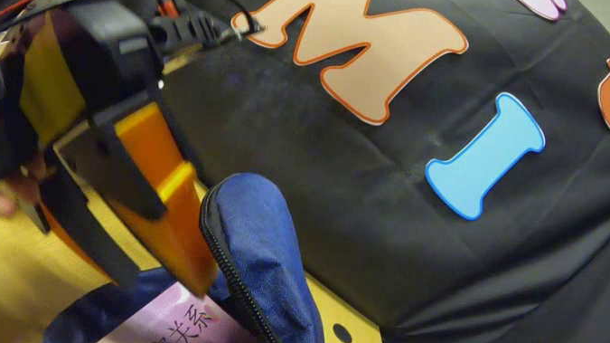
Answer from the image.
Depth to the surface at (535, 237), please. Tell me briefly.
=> 48 cm or so.
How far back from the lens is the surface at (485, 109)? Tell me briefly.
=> Estimated at 47 cm.
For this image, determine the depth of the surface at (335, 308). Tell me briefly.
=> It's roughly 54 cm from the lens.
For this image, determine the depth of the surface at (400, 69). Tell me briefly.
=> About 48 cm.
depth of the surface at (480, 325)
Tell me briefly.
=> Maybe 52 cm.
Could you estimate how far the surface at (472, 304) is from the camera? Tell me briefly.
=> Somewhere near 52 cm.
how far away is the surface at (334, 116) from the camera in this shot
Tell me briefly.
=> Its depth is about 52 cm.
